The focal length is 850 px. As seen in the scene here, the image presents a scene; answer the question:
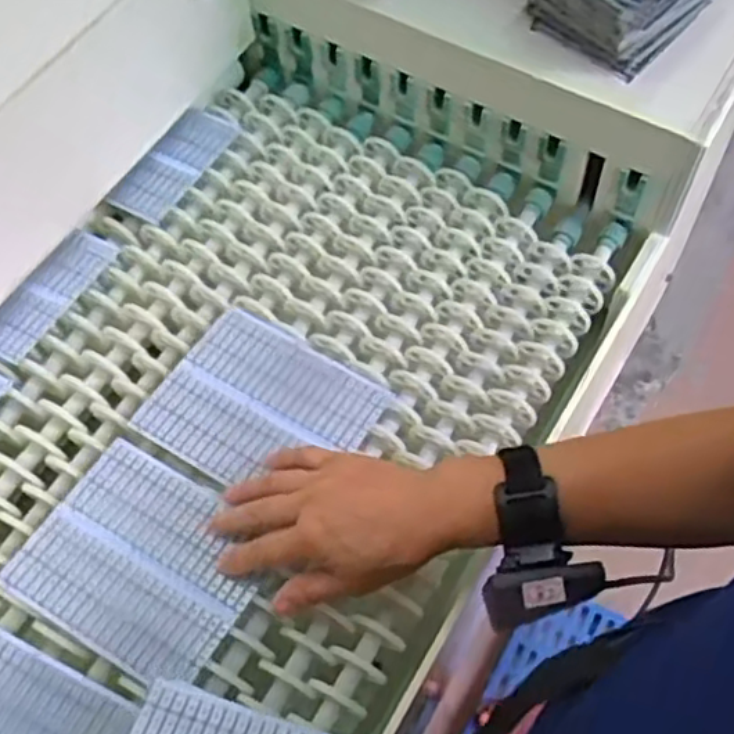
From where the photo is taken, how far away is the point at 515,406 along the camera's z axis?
0.616 meters

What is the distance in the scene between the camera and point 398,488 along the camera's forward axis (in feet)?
1.655

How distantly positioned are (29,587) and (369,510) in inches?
9.07

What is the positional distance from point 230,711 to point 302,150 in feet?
1.545

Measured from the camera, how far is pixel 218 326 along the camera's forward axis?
647 millimetres

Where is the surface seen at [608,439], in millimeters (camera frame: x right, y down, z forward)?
(140, 42, 479)

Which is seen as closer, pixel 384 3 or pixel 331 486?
pixel 331 486

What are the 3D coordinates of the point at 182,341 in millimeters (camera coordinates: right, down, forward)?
(-137, -18, 654)

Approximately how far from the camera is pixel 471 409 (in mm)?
625

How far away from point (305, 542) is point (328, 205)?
0.323 meters

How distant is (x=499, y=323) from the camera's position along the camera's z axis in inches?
26.11

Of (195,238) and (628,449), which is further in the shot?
(195,238)

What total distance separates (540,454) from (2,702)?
354 mm

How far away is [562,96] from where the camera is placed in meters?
0.636

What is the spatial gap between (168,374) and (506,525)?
280 mm

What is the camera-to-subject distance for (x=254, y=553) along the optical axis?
1.729 feet

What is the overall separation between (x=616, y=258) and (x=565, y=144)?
0.322 ft

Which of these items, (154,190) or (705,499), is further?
(154,190)

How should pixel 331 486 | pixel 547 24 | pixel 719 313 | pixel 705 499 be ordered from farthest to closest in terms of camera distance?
pixel 719 313
pixel 547 24
pixel 331 486
pixel 705 499

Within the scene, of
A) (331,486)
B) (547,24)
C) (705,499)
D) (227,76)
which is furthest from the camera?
(227,76)

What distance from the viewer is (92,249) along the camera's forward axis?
0.688 metres

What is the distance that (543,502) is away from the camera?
18.70 inches

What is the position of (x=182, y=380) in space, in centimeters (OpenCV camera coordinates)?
(-13.2, 1.0, 62.8)
